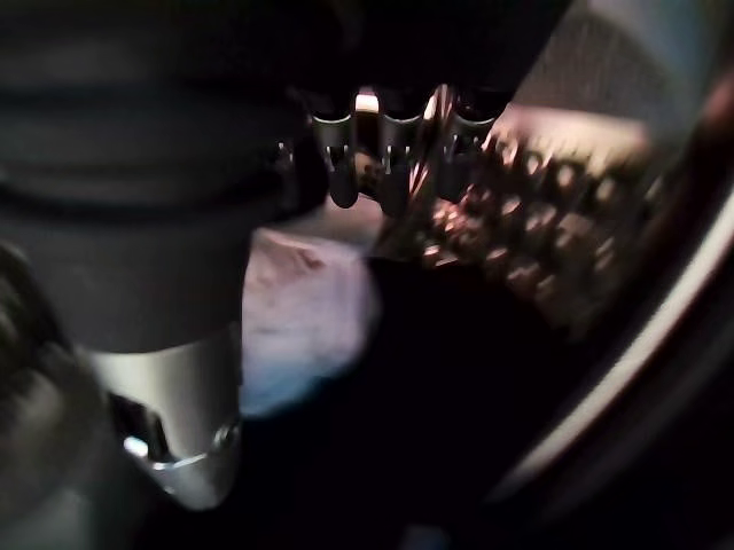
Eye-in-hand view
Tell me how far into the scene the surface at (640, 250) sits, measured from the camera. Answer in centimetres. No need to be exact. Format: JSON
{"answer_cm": 14}
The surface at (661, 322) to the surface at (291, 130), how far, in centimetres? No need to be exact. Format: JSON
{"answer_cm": 13}
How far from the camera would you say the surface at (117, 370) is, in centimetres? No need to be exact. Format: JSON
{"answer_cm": 7}
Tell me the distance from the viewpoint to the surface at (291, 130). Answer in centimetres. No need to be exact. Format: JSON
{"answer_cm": 5}
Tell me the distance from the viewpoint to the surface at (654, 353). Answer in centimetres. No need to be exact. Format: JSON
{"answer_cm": 12}
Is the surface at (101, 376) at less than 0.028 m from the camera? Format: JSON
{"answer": false}
